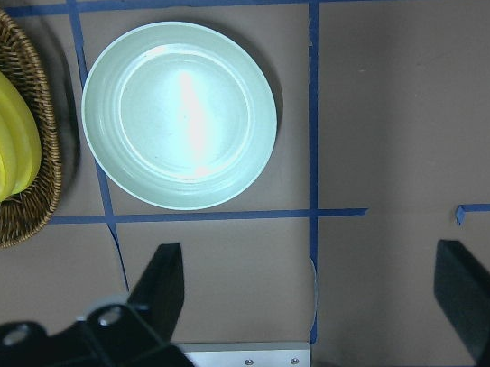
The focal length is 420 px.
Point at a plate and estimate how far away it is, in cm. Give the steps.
Location: (179, 112)
Edge pixels: (82, 115), (275, 115)
Span in the image = 275 - 82 = 193 px
Actual span: about 19.6 cm
Depth = focal length * actual span / span in the image = 420 * 19.6 / 193 = 42.7 cm
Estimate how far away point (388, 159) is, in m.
0.468
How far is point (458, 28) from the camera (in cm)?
42.2
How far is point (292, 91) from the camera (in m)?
0.443
